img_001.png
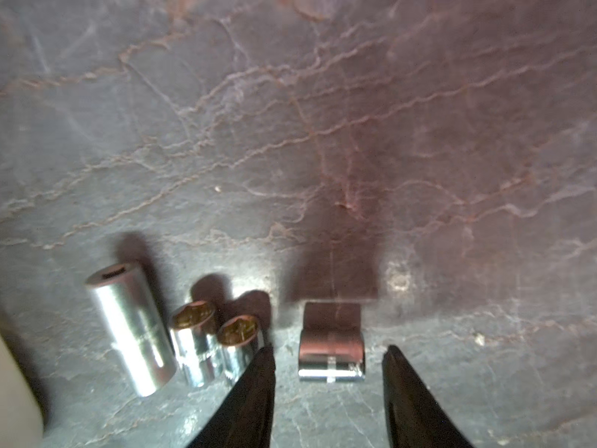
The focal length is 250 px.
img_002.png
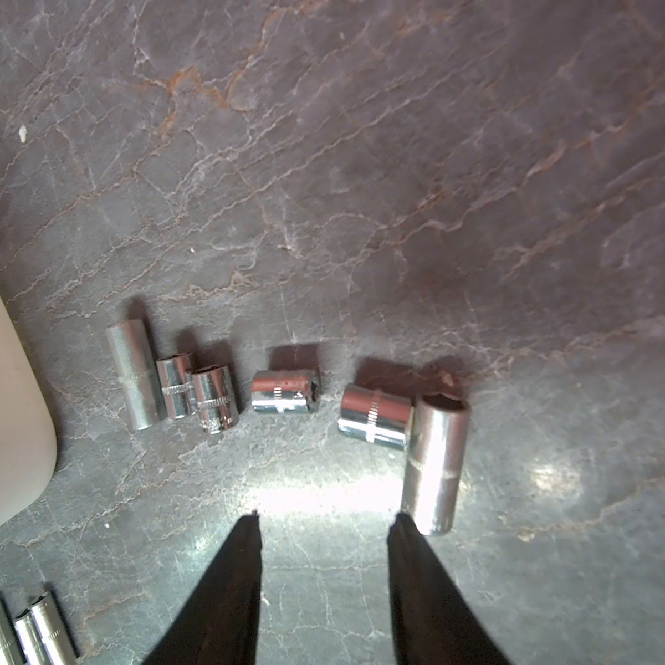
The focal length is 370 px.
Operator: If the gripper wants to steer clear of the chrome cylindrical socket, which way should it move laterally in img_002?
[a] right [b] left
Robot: b
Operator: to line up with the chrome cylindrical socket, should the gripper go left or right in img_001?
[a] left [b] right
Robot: a
